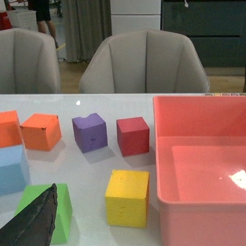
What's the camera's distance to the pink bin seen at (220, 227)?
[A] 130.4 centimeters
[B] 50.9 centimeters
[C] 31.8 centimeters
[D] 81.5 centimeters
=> [C] 31.8 centimeters
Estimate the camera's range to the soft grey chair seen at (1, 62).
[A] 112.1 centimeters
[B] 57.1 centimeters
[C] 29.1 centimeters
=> [A] 112.1 centimeters
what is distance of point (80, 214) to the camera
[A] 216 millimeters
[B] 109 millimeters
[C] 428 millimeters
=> [C] 428 millimeters
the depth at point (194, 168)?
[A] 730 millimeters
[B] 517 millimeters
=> [B] 517 millimeters
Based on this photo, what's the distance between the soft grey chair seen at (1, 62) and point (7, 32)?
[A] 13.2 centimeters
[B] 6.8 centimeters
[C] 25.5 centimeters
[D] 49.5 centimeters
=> [A] 13.2 centimeters
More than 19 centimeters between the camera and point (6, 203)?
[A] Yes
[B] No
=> [A] Yes
